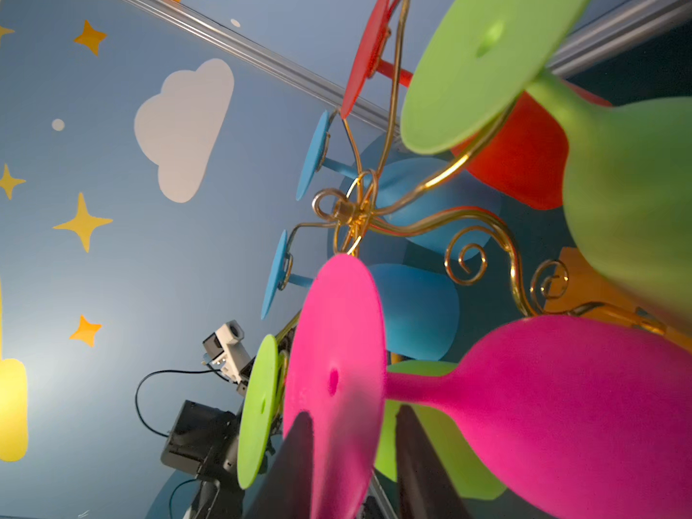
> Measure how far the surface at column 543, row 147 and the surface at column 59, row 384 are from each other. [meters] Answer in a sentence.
distance from the surface at column 543, row 147 to the surface at column 59, row 384 is roughly 0.944 m
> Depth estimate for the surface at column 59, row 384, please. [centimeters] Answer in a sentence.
The z-distance from the camera to the surface at column 59, row 384 is 70.6 cm.
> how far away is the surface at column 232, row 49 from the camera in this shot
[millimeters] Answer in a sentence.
Measured from the camera, the surface at column 232, row 49 is 720 mm away.
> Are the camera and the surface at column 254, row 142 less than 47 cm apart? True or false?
false
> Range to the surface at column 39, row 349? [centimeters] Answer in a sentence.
The surface at column 39, row 349 is at a depth of 68.9 cm.
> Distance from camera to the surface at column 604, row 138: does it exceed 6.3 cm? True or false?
true
